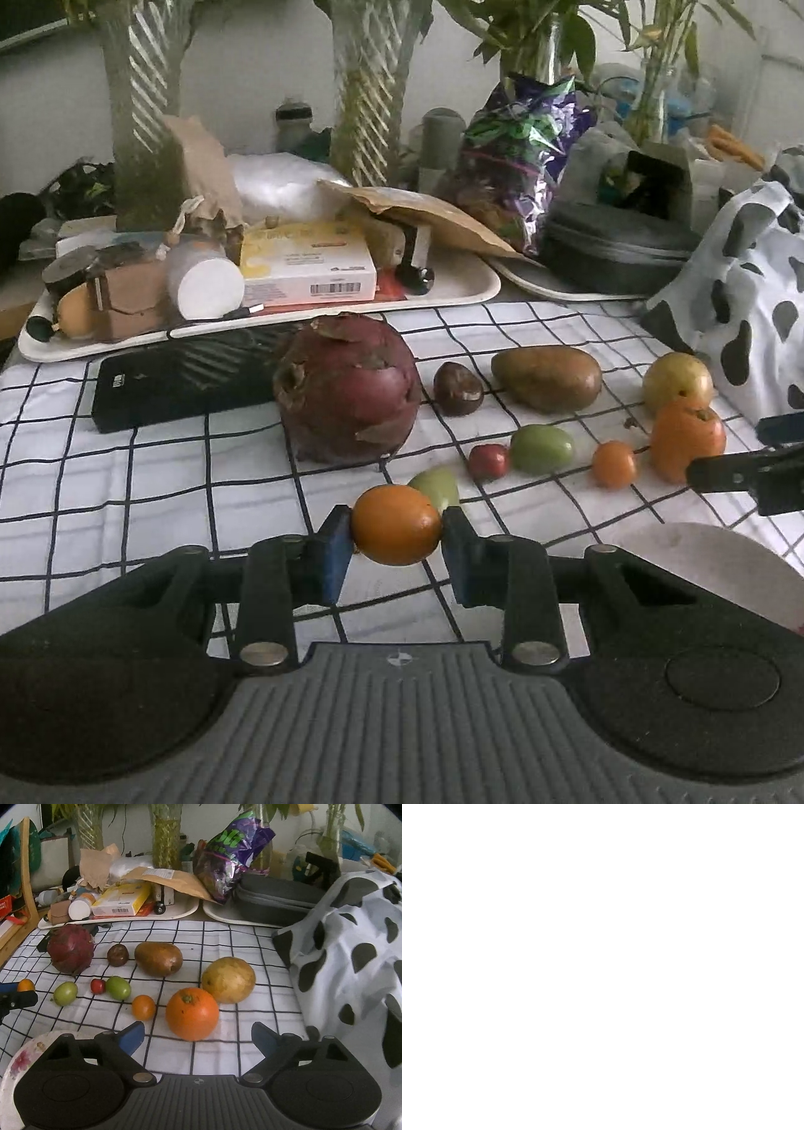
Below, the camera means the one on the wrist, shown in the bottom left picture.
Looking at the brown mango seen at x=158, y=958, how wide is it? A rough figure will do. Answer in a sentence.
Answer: The true width of the brown mango seen at x=158, y=958 is 46mm.
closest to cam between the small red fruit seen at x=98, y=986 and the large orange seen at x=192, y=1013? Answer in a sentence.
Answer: For the small red fruit seen at x=98, y=986 versus the large orange seen at x=192, y=1013, closer to the camera is the large orange.
